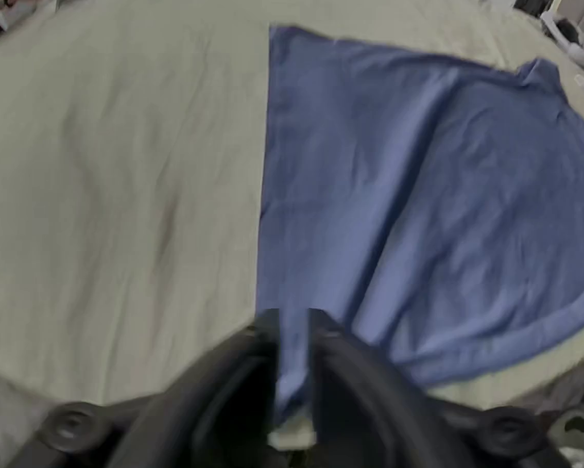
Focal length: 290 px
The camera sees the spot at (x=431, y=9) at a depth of 0.453 metres.
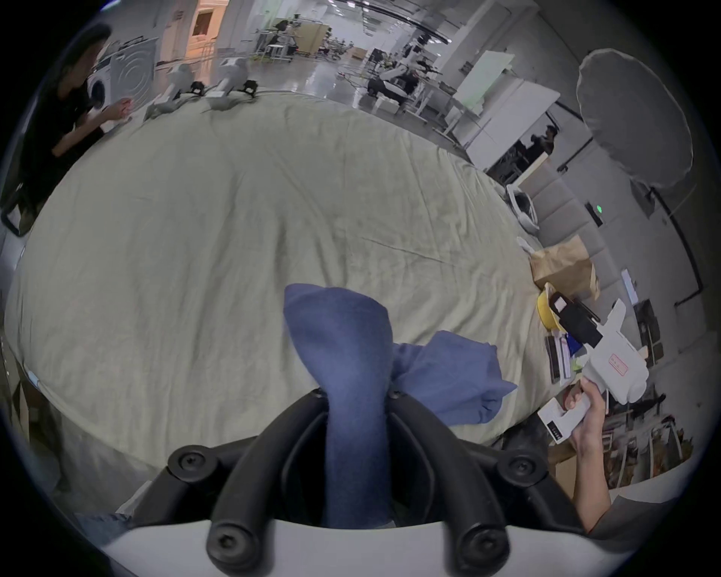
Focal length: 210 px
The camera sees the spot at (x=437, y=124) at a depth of 3.241 metres.
